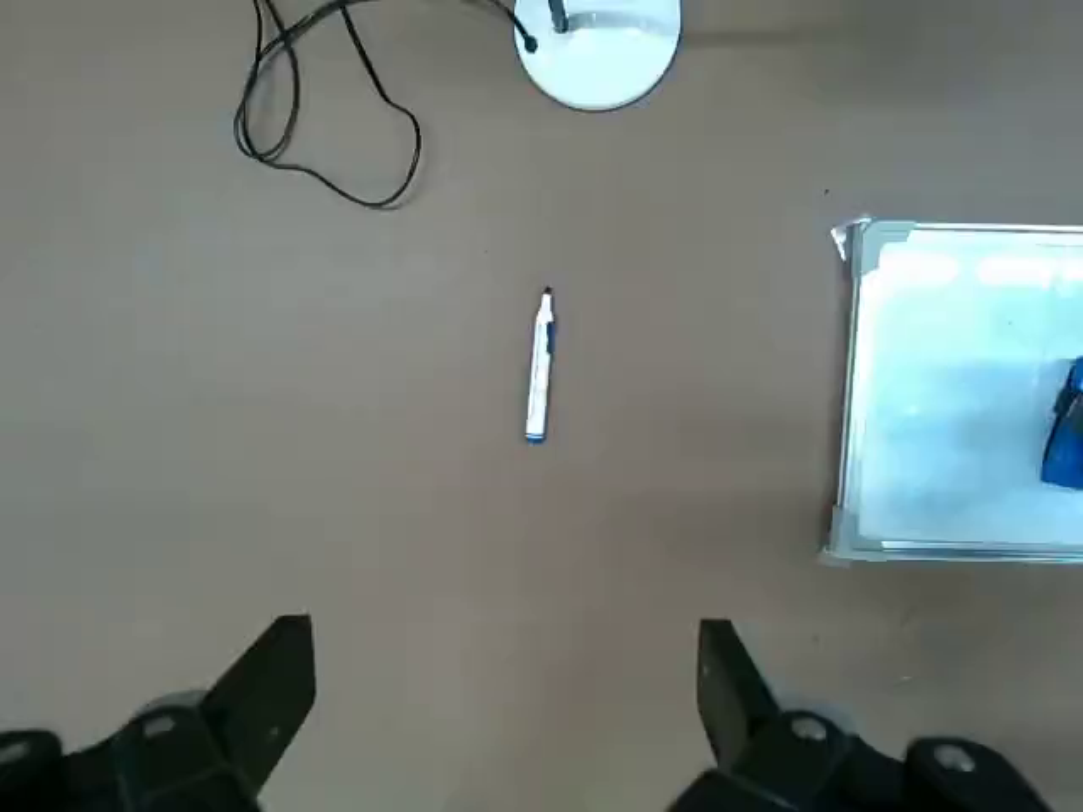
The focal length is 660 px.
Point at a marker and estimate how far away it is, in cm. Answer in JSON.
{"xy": [544, 322], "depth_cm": 57.6}
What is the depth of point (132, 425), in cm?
60.4
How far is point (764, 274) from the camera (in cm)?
57.1
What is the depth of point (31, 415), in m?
0.606
